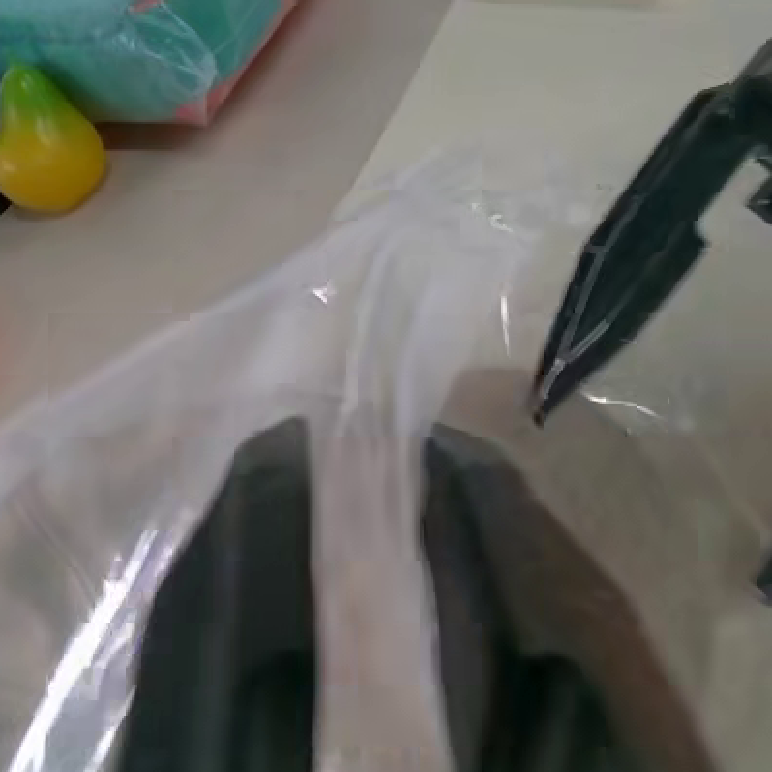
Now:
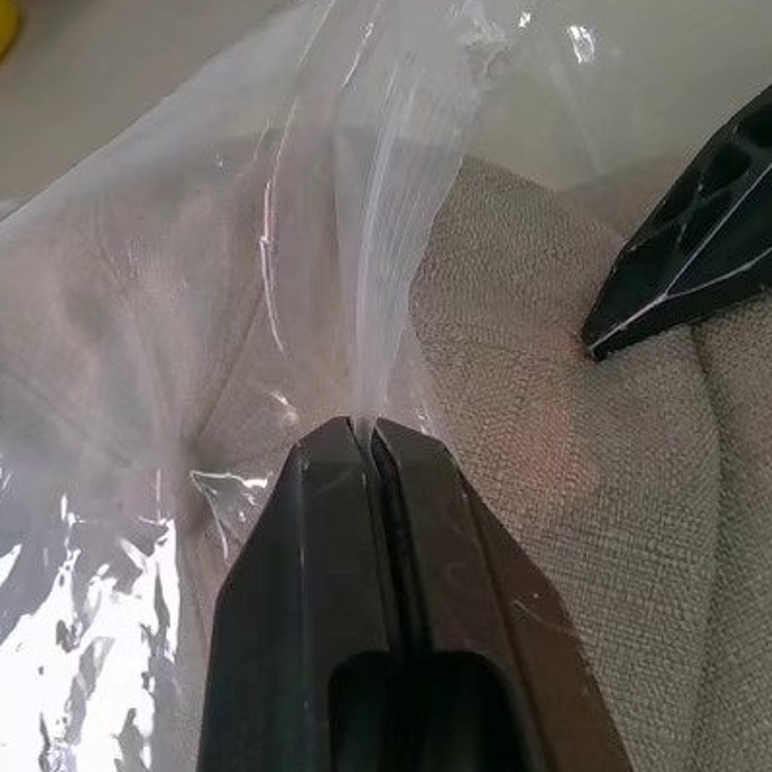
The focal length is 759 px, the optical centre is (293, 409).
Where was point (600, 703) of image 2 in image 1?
on the gripper
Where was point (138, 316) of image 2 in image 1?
hidden
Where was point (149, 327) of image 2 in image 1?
hidden
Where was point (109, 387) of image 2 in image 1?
hidden
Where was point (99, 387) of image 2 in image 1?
hidden
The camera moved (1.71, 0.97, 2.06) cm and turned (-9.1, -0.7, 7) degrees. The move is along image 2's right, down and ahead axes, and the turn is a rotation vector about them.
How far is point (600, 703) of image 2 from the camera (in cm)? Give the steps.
In image 1: it moves with the camera, so can't triangulate
Depth by eye ≈ 6.0 cm
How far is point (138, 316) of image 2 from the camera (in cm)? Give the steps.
In image 1: hidden, so can't triangulate
Depth by eye ≈ 14.3 cm
